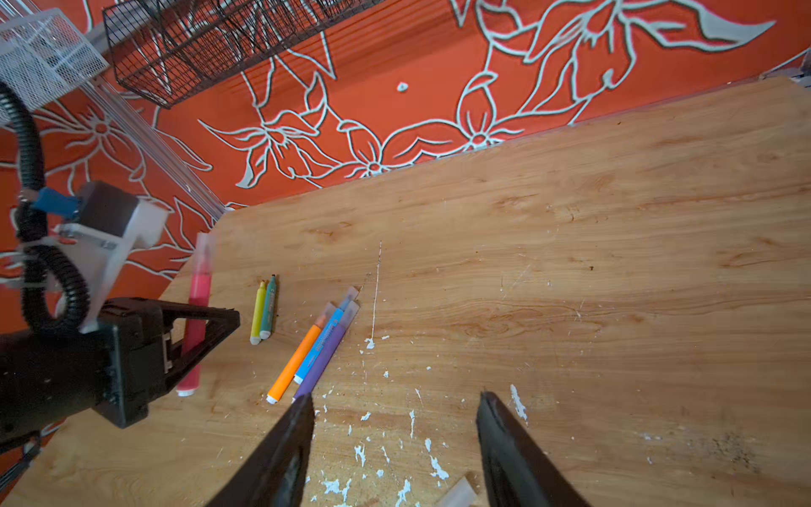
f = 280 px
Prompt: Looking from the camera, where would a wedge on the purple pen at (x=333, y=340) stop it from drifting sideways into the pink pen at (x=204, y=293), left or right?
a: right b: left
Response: b

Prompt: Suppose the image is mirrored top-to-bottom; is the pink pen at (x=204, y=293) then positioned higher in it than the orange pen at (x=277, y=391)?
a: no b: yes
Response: a

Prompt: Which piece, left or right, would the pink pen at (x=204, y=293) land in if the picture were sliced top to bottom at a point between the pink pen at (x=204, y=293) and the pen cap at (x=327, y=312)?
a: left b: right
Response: a

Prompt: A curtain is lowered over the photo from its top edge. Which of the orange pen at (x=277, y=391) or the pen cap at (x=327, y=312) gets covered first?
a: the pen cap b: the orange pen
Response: a

